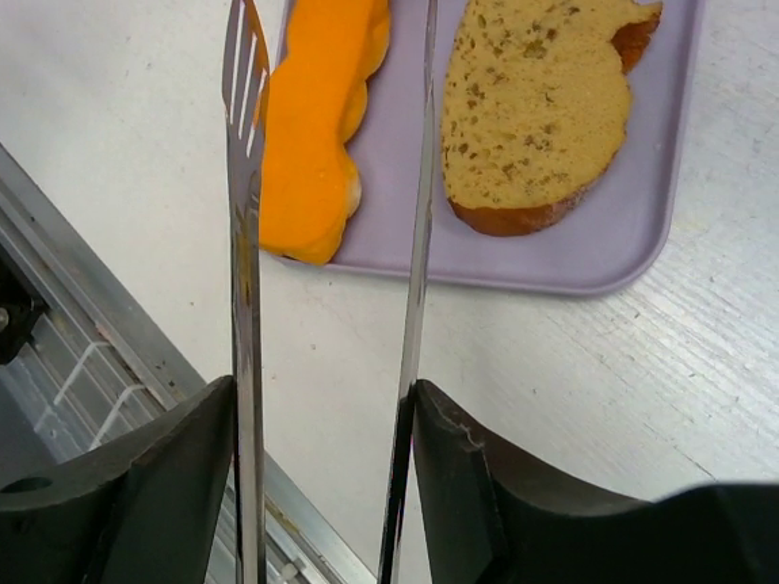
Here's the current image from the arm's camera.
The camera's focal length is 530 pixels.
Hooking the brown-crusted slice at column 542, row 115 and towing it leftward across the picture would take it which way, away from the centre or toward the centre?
Toward the centre.

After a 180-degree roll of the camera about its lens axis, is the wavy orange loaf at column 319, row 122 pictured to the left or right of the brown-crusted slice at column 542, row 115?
Right.

